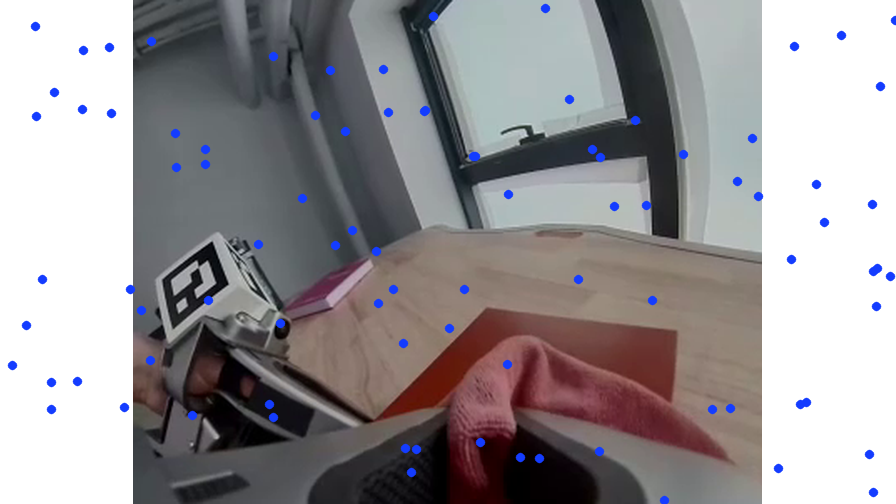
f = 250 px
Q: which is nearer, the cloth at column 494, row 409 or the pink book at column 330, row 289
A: The cloth
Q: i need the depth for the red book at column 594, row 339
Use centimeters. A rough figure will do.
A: 15 cm
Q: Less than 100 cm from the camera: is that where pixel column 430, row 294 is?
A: Yes
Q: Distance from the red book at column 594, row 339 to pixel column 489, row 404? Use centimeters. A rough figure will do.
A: 11 cm
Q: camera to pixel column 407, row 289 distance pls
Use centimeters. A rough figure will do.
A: 48 cm
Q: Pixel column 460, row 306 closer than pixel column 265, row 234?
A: Yes
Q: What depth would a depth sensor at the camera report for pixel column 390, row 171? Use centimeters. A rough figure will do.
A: 123 cm
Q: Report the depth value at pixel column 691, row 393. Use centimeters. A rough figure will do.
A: 11 cm
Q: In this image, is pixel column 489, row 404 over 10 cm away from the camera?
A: No
